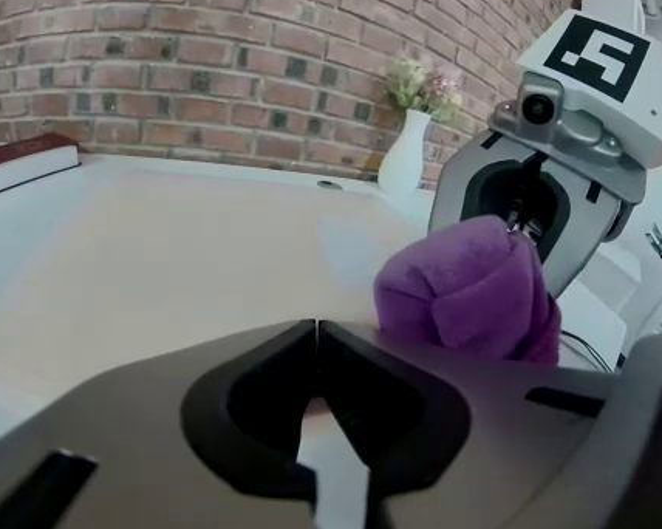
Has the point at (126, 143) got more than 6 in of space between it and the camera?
yes
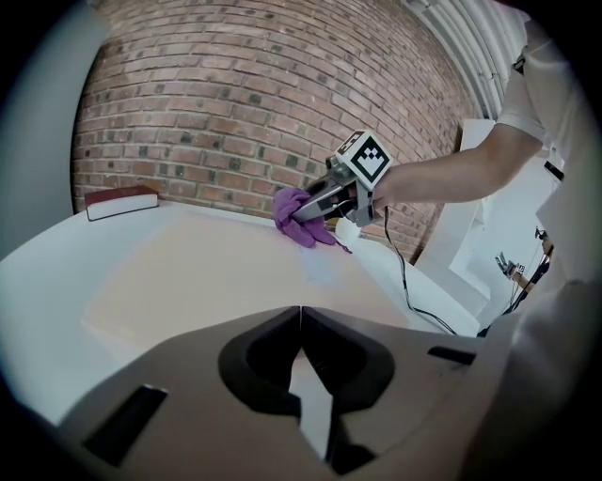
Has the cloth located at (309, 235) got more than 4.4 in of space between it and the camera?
yes
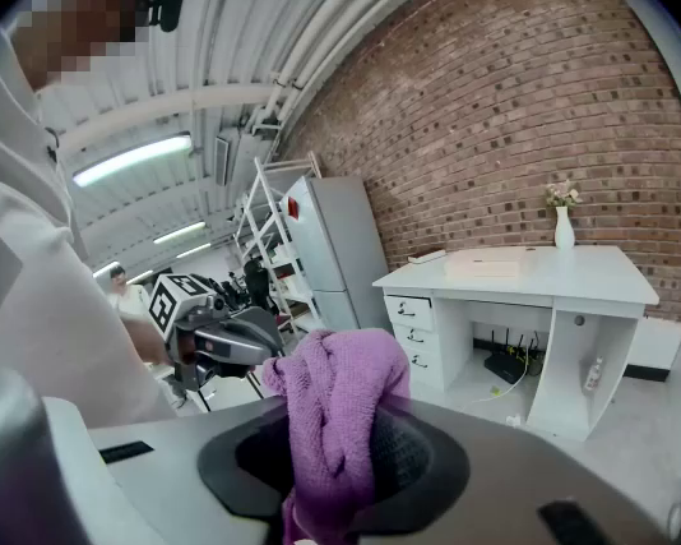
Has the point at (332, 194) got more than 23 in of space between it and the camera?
yes
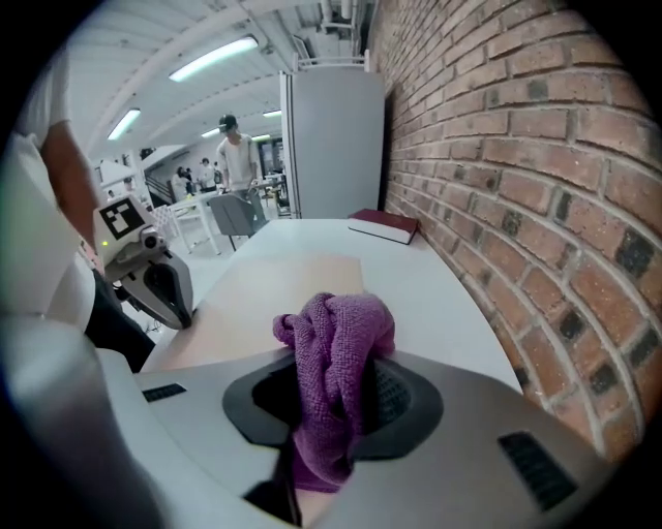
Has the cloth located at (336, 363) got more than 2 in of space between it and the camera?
yes
